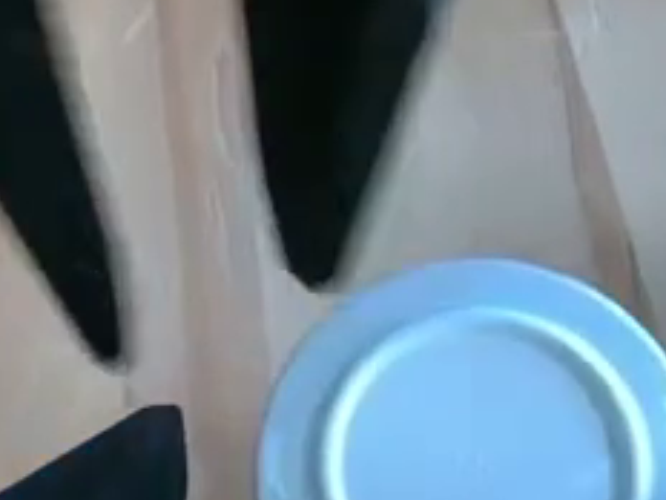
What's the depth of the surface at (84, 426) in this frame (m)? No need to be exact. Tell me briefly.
Close to 0.21 m.
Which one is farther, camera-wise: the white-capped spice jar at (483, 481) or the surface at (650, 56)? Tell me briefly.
The surface at (650, 56), I'd say.
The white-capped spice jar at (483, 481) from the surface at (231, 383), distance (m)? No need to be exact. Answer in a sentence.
They're about 0.13 m apart.
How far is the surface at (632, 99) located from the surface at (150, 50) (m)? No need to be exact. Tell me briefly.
Just about 0.13 m.
